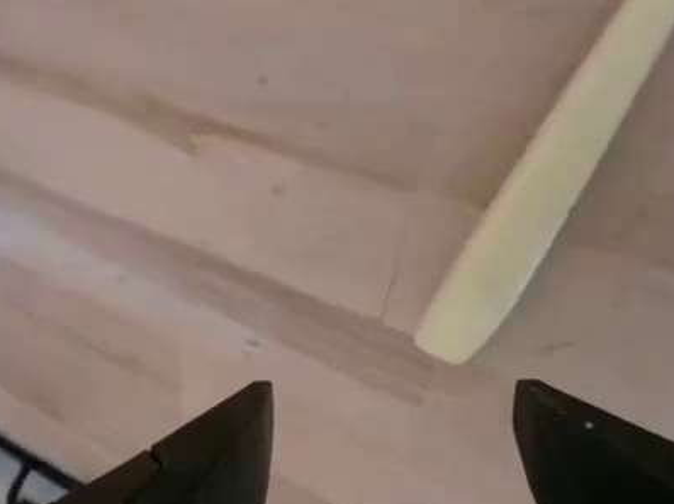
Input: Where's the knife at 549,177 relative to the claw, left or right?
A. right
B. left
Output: A. right
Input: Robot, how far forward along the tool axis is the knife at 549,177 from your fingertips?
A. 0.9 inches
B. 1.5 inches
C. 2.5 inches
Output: B. 1.5 inches
